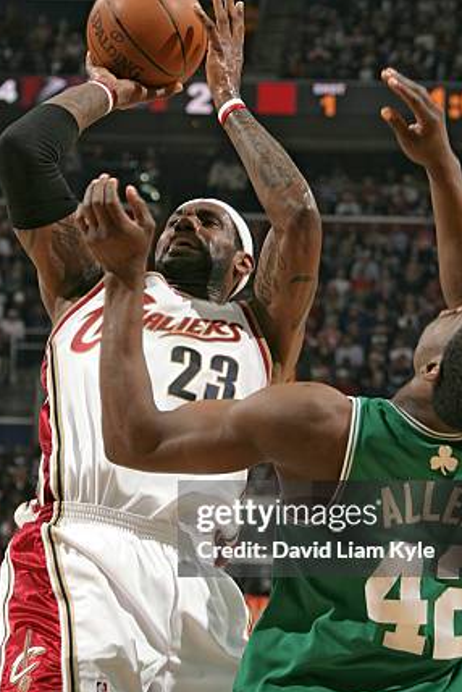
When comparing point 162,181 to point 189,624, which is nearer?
point 189,624

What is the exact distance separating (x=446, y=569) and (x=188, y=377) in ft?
7.70

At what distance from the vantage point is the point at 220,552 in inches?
315

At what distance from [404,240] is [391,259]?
29.3 inches

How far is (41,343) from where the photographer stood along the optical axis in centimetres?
3636

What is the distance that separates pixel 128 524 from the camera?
7.65m

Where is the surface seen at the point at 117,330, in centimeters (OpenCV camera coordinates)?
(-22, -3, 569)

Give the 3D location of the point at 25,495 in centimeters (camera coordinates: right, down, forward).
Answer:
(-221, 160, 3107)

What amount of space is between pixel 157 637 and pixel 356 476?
2.05 metres

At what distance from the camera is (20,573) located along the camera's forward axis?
7501 mm

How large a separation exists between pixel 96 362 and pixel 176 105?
3025cm

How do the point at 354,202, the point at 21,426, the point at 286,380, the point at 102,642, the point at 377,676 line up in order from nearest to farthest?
the point at 377,676 < the point at 102,642 < the point at 286,380 < the point at 21,426 < the point at 354,202

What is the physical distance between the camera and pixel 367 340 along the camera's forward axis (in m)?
35.5

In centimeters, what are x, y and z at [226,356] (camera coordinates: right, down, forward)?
(-1, 3, 817)

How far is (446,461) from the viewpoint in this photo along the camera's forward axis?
223 inches

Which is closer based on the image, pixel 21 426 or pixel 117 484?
pixel 117 484

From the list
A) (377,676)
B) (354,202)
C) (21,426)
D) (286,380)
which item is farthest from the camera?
(354,202)

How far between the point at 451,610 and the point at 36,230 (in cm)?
300

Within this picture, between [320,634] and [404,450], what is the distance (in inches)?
15.4

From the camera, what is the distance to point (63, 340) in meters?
8.09

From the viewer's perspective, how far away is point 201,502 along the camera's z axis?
7940mm

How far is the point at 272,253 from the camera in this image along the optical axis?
27.9 ft

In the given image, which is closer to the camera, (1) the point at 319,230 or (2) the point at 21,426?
(1) the point at 319,230
